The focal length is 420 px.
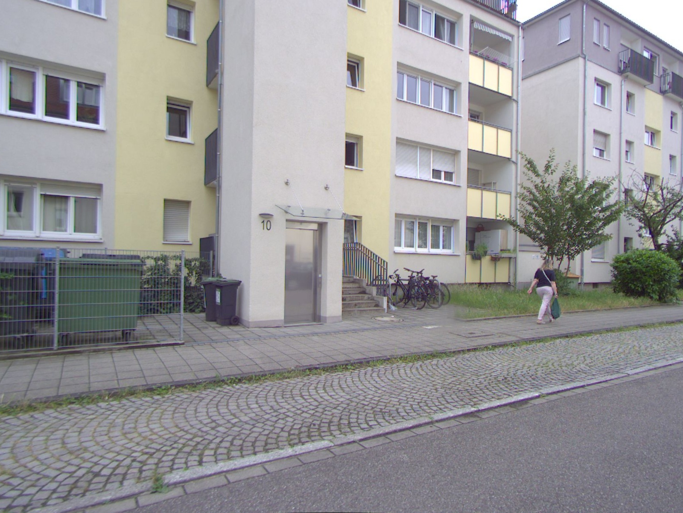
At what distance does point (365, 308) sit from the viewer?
36.5 ft

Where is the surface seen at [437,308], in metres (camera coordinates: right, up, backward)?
(2.78, -1.43, -12.19)

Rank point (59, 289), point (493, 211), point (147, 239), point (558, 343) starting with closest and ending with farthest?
1. point (59, 289)
2. point (558, 343)
3. point (147, 239)
4. point (493, 211)

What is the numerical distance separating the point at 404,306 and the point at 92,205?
29.6 feet

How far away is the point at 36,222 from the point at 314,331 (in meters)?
7.42

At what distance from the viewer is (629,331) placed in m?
10.1

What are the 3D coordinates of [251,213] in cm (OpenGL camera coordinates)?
(-189, 87, -878)

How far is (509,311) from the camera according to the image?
11858 millimetres

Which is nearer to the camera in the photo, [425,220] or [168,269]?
[168,269]

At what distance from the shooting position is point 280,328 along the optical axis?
8480 mm

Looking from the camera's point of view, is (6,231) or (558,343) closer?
(558,343)

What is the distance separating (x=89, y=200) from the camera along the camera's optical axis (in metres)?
11.0

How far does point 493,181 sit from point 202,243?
14522 millimetres

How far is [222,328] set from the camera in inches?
325

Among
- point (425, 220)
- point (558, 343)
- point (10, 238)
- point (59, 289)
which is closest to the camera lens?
point (59, 289)

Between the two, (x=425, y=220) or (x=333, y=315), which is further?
(x=425, y=220)

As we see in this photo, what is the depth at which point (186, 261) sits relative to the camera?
10510 millimetres

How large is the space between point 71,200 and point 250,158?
18.0 feet

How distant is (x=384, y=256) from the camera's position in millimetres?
15740

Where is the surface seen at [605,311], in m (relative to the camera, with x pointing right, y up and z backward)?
(8.06, -1.62, -12.93)

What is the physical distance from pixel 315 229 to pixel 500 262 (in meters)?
12.3

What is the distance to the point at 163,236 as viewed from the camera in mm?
11889

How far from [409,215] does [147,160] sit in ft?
31.7
